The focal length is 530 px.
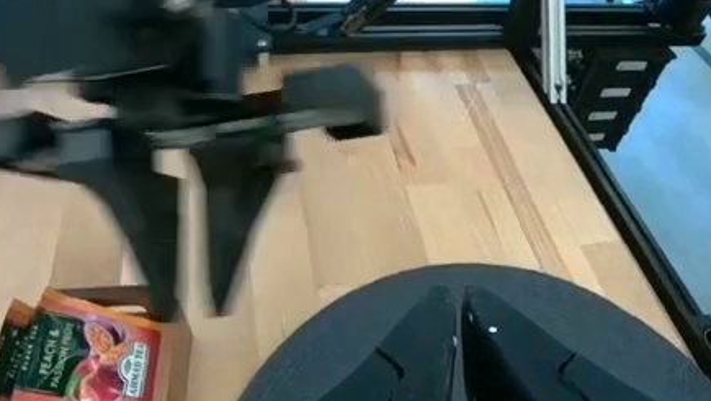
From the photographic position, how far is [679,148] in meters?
1.820

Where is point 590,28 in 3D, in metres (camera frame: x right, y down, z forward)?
(0.308, -0.224, 0.670)

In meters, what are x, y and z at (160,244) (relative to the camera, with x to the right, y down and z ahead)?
(-0.090, 0.021, 0.255)

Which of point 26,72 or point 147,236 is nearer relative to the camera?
point 26,72

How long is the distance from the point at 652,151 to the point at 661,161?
0.050 meters

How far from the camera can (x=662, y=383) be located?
37.2 cm

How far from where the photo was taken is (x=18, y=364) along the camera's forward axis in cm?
29.4

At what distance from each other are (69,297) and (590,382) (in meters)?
0.326

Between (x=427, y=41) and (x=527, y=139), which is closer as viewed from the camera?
(x=527, y=139)

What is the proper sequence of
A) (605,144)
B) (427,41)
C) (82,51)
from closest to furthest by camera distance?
(82,51)
(427,41)
(605,144)

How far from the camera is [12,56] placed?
0.206m

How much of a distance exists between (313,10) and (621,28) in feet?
1.326

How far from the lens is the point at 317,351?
0.379 m

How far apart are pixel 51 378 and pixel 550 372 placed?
30.5cm

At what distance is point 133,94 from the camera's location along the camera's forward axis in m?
0.242

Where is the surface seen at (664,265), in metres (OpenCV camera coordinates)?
(0.276, 0.058, 0.447)

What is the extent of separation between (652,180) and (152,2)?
1832 mm

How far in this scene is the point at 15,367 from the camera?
0.963ft

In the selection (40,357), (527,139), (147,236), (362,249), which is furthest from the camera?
(527,139)

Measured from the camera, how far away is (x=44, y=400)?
0.949 feet

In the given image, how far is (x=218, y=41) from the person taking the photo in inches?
9.41

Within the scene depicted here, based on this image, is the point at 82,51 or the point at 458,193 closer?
the point at 82,51

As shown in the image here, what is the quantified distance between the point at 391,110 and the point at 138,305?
12.78 inches
